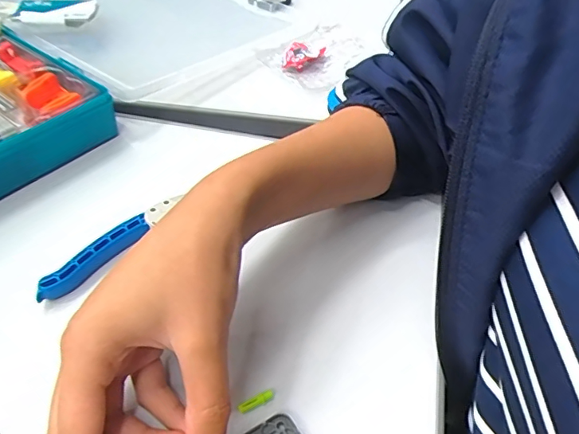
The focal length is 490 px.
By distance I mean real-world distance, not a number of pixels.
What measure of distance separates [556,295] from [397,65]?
0.221 metres

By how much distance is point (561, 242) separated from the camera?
0.534 ft

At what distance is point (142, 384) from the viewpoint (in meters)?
0.248

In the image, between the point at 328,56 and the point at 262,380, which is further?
the point at 328,56

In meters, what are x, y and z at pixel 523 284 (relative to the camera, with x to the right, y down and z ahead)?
(0.083, 0.024, 0.174)

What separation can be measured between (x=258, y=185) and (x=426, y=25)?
16.3 cm

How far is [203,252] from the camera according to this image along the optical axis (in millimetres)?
224

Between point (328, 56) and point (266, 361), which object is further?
point (328, 56)

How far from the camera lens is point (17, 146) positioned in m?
0.349

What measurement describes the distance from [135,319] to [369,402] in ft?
0.432

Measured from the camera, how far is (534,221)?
175 mm

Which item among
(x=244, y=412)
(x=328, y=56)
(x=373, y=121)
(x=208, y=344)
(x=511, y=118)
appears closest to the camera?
(x=511, y=118)

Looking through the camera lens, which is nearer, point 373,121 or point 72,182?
point 373,121

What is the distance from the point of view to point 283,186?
267 mm

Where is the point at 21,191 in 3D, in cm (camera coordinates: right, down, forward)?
(-19.7, -1.9, 36.3)

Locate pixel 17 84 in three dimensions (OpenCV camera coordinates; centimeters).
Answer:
(-23.0, -11.2, 41.9)

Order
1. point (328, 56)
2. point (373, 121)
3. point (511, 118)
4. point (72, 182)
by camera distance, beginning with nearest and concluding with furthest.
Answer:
point (511, 118) < point (373, 121) < point (72, 182) < point (328, 56)

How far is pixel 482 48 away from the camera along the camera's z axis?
179 mm

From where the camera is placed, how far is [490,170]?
0.584 ft

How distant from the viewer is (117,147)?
1.322 feet

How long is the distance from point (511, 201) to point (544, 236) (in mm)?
16

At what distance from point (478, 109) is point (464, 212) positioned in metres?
0.039
